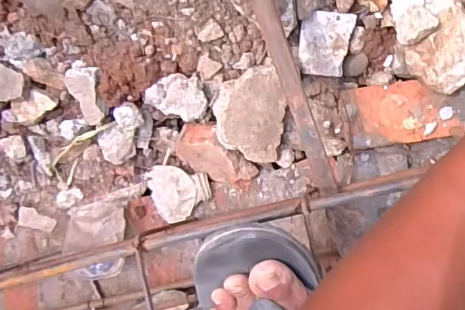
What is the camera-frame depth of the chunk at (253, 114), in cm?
57.8
